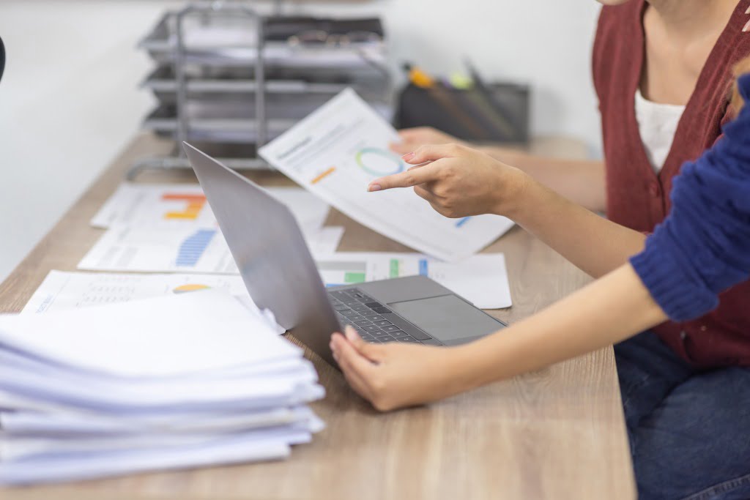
[request] real length of the pen holder seen at (468, 111) (m)? Number only.
[reply] 0.18
[request] Tell me which of the hand holding document seen at (360, 161) and the pen holder seen at (468, 111) sits nearer to the lens.
[reply] hand holding document
[request] Of the laptop seen at (305, 286) and the office supply tray seen at (274, 84), which has the smaller depth?
[reply] laptop
[request] Distance of the metal paper tray seen at (226, 122) from the lens (m)? Number only.
[reply] 1.64
